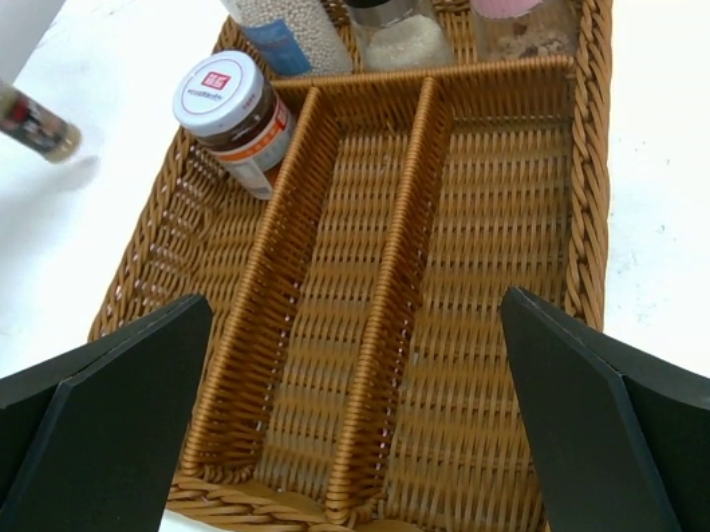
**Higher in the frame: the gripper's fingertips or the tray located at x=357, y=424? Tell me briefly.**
In the frame, the gripper's fingertips appear higher than the tray located at x=357, y=424.

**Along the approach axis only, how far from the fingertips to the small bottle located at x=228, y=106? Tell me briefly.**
About 183 millimetres, forward only.

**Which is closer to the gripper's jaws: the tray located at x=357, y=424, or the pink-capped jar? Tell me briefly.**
My pick is the tray.

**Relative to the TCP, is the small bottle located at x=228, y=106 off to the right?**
No

